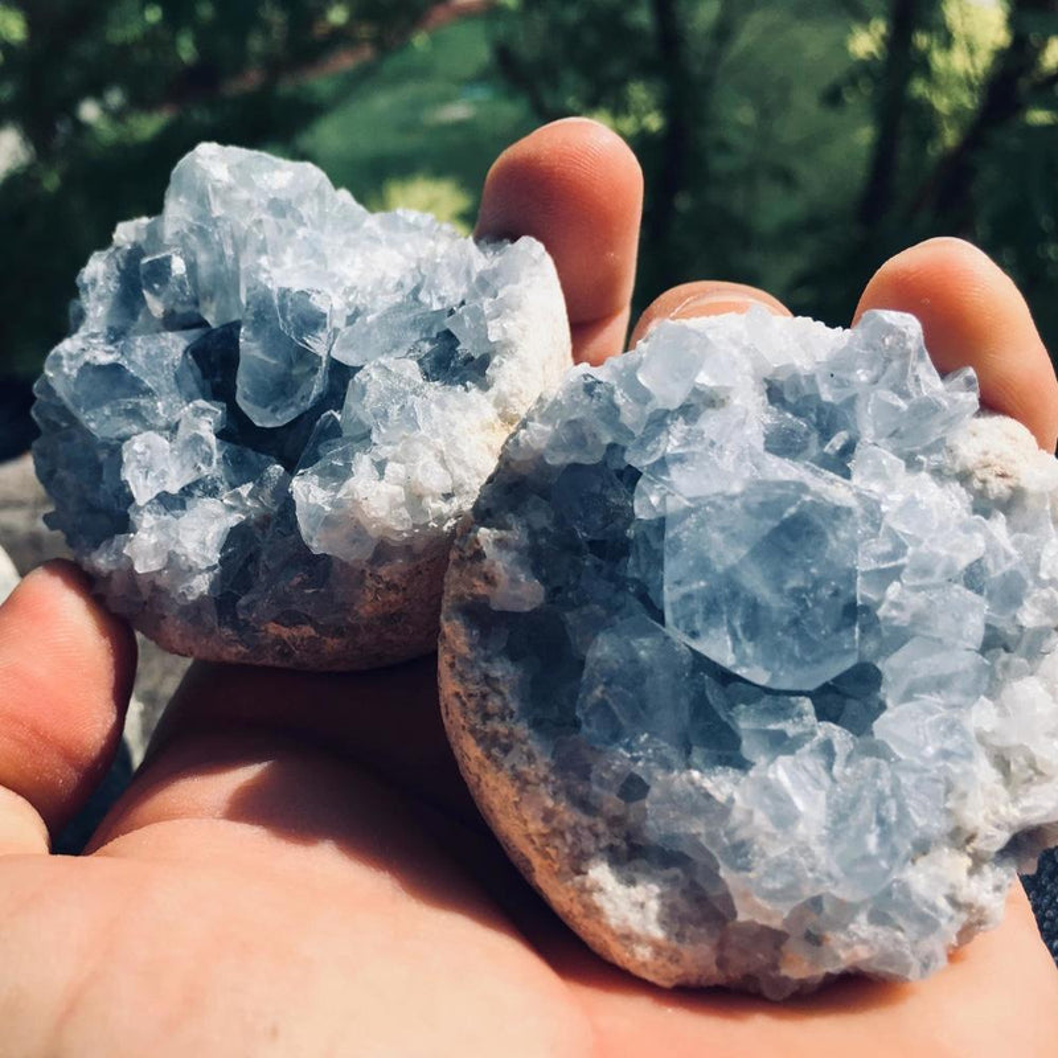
the second geode half at (288, 410) depth value - 21 cm
range point (1029, 569) to the second geode half at (288, 410) - 9 cm
viewer distance to point (1029, 569) - 19 cm
point (837, 341) camera depth - 19 cm
sensor-to-point (322, 905) distance - 18 cm
sensor-to-point (872, 858) distance - 18 cm
